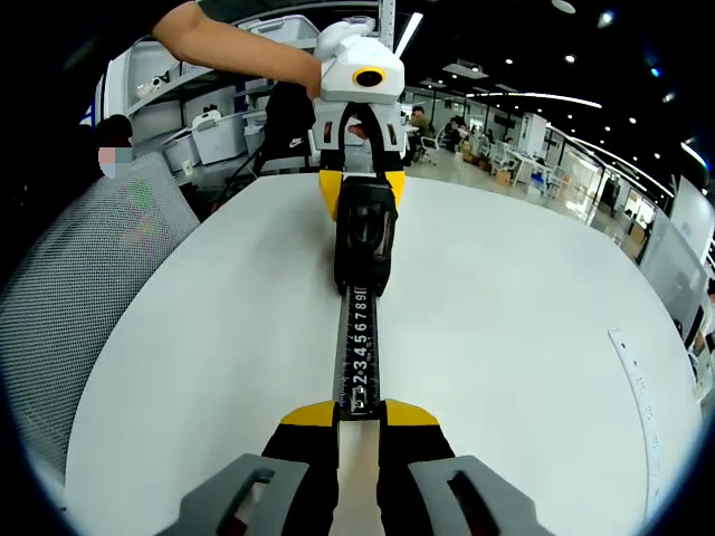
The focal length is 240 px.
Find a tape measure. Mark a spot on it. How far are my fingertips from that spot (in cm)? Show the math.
Where the fingertips would meet: pixel (367, 392), depth ≈ 12.5 cm
Tape measure: pixel (359, 395), depth ≈ 11.9 cm
Forward = object depth − fingertip depth = 11.9 − 12.5 = -0.6 cm
Right of the fingertips ≈ -0.5 cm
Down from the fingertips ≈ -0.1 cm
Distance = √(forward² + right² + down²) = √((-0.6)² + (-0.5)² + (-0.1)²) = 0.8 cm
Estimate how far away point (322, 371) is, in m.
0.147
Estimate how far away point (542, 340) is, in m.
0.167
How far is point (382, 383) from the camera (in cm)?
14.2
